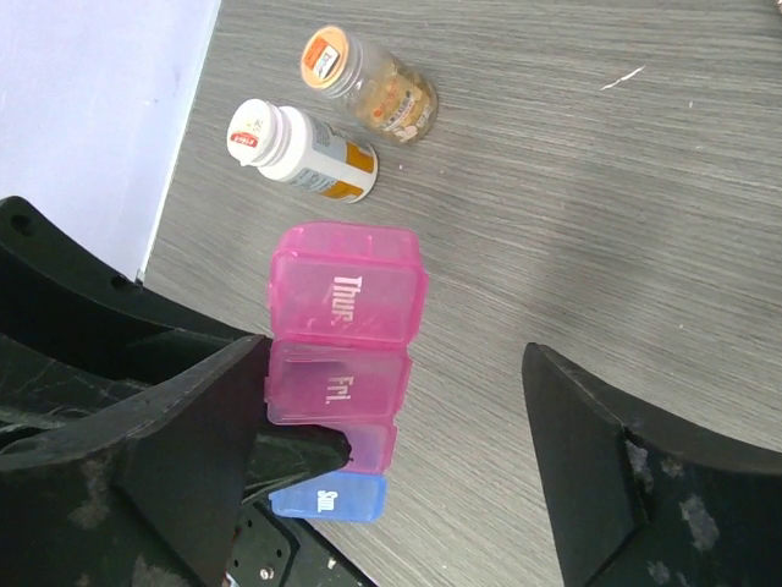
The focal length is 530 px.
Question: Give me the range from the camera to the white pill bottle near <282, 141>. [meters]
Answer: The camera is 0.331 meters from the white pill bottle near <282, 141>.

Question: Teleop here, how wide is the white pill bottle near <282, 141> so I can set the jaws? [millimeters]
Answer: 47 millimeters or so.

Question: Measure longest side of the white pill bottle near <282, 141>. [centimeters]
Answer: Roughly 11.0 centimeters at its longest.

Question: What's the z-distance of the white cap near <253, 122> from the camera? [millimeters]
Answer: Roughly 329 millimeters from the viewpoint.

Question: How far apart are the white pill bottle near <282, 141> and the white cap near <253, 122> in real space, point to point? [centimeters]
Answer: About 2.1 centimeters.

